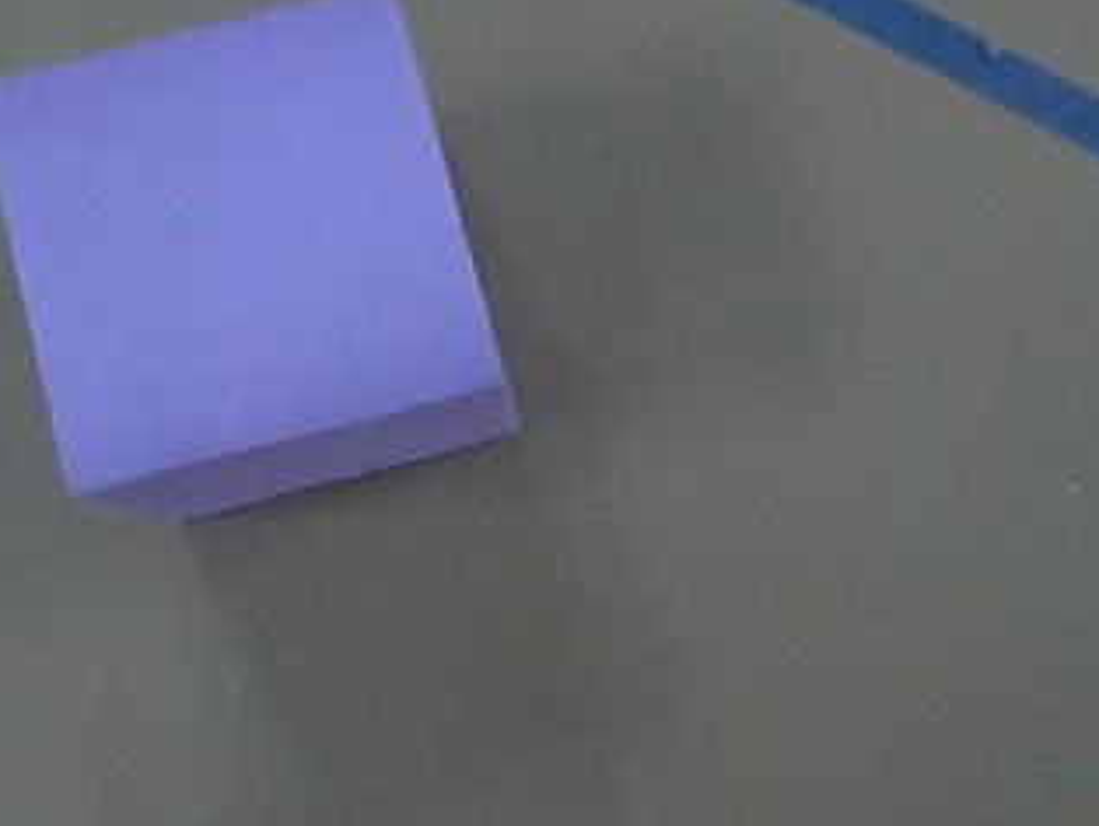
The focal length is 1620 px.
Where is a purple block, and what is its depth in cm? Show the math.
Position in the image: (250, 285)
Edge pixels: (31, 315), (454, 206)
Size in the image = √((454 - 31)² + (315 - 206)²) = 437 px
Real size ≈ 5.9 cm
Distance = focal length × real size / size in the image = 1620 × 5.9 / 437 = 21.9 cm
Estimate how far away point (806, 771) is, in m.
0.270
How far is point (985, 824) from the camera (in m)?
0.268
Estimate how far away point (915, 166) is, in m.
0.285
